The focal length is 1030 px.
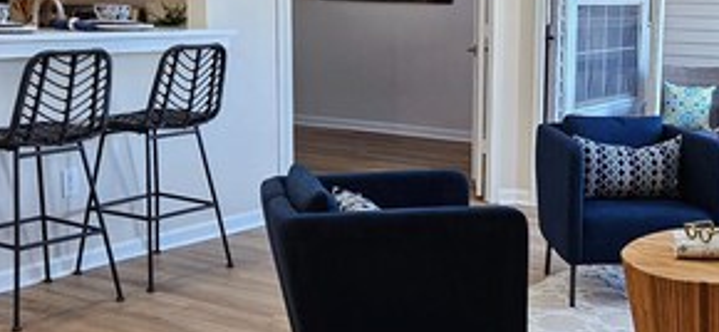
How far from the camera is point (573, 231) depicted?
414cm

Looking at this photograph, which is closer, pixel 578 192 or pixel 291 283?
pixel 291 283

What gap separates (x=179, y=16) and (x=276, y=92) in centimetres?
76

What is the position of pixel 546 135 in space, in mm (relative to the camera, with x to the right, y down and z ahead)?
(818, -135, 4443)

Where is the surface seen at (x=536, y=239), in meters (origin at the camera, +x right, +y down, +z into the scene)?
(0.94, 0.39, 5.38)

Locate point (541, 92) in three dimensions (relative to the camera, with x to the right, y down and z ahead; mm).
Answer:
(1085, -435, 6045)

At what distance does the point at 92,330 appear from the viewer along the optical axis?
417cm

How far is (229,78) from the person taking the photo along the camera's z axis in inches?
217

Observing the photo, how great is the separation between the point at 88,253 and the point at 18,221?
2.39 feet

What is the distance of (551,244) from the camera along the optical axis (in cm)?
445

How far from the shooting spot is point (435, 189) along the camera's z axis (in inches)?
142

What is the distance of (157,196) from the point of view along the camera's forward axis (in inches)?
197

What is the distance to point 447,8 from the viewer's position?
861 cm

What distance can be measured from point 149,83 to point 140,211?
0.65 m

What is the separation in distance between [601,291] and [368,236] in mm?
1986

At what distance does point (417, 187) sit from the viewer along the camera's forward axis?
11.8 feet

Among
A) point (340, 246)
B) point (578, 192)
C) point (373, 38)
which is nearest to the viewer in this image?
point (340, 246)

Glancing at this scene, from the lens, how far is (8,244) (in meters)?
4.65

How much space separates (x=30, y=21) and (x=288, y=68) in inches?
81.5

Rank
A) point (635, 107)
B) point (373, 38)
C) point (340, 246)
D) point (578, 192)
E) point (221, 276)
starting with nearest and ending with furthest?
point (340, 246) < point (578, 192) < point (221, 276) < point (635, 107) < point (373, 38)

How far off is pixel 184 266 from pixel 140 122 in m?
0.79

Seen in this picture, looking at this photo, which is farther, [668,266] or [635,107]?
[635,107]

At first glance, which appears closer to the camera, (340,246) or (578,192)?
(340,246)
